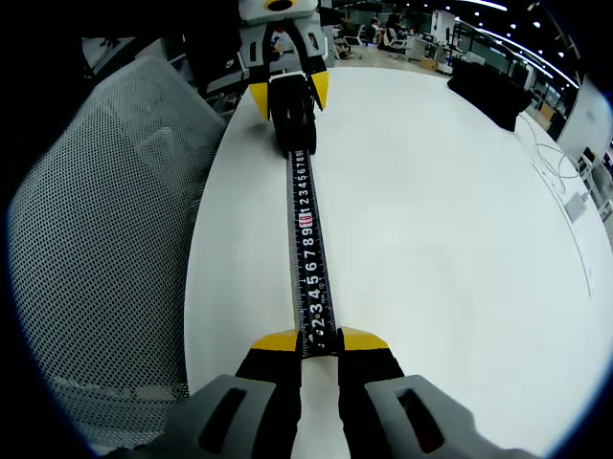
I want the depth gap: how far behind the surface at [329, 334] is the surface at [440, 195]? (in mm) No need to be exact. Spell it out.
fifty-nine millimetres
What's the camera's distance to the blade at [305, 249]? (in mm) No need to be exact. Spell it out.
one hundred fifty-three millimetres
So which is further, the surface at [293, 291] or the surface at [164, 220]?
the surface at [164, 220]
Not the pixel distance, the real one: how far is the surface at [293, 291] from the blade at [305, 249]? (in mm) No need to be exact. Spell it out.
thirty-three millimetres
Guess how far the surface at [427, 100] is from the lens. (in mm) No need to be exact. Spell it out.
three hundred millimetres
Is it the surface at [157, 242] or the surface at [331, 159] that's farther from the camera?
the surface at [331, 159]
